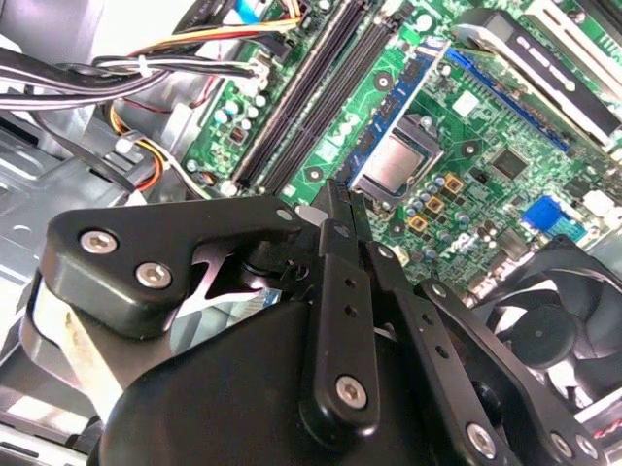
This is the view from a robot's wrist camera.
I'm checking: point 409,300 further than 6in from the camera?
no
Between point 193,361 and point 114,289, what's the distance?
19mm
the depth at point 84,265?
69mm
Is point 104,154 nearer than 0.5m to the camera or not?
yes
